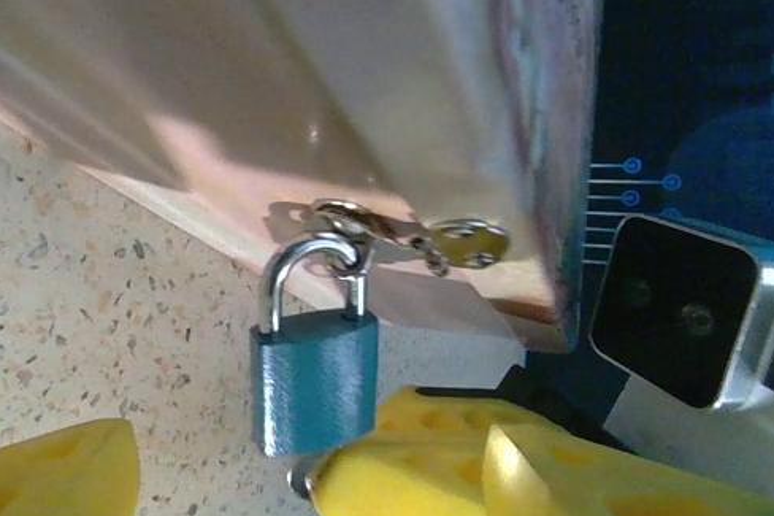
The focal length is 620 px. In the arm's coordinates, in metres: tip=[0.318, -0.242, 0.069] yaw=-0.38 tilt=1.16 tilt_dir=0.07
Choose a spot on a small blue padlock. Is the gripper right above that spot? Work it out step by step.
Small blue padlock: at (314, 386)
Where the gripper would land: (36, 392)
Error right in the picture: about 0.015 m
Error up in the picture: about 0.005 m
Picture right, in the arm's axes = (cos(yaw), sin(yaw)) = (cos(-0.38), sin(-0.38)) = (0.929, -0.371)
Picture up, in the arm's axes = (-sin(yaw), cos(yaw)) = (0.371, 0.929)
Move = error right * picture right + error up * picture up = 0.015 * (0.929, -0.371) + 0.005 * (0.371, 0.929) = (0.016, -0.001) m
Goal = tip + move = (0.318, -0.242) + (0.016, -0.001) = (0.334, -0.243) m
Length of the move = sqrt(0.016^2 + (-0.001)^2) = 0.016 m
Lined up (within 0.02 m)? 0.016 < 0.02, so yes
